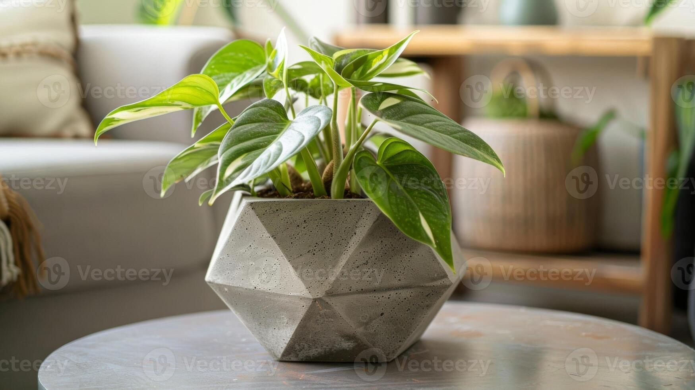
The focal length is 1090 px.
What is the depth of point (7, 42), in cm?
150.2
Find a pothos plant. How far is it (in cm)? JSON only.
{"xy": [317, 131], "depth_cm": 80.8}
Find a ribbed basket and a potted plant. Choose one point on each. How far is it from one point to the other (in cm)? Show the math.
Ribbed basket: pixel (524, 184), depth ≈ 180.3 cm
Potted plant: pixel (317, 212), depth ≈ 86.6 cm
Gap in the image plane ≈ 31.8 cm
Depth gap = 180.3 - 86.6 = 93.7 cm
Distance = √(gap in the image plane² + depth gap²) = √(31.8² + 93.7²) = 98.9 cm
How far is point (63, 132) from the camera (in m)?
1.517
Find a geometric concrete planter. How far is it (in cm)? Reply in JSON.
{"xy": [328, 278], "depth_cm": 86.0}
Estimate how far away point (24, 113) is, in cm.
150.2
